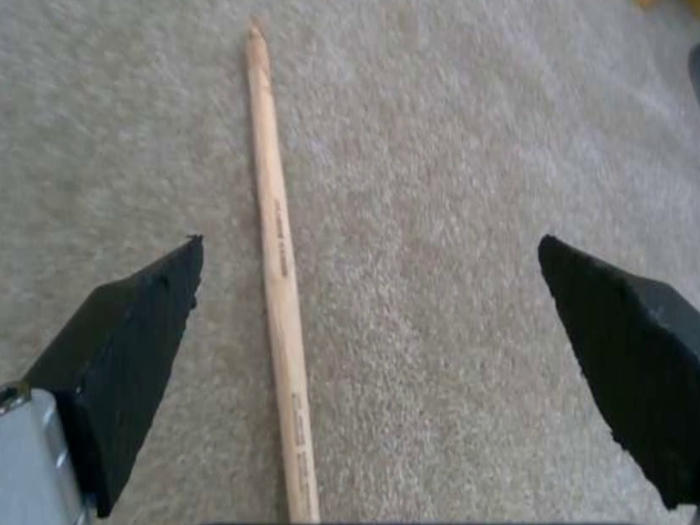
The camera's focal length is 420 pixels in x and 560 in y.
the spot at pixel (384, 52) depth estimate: 0.375 metres
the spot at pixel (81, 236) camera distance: 0.207 metres
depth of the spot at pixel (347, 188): 0.290 metres
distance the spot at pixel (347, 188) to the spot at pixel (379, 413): 0.117 metres
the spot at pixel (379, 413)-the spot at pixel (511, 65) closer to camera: The spot at pixel (379, 413)
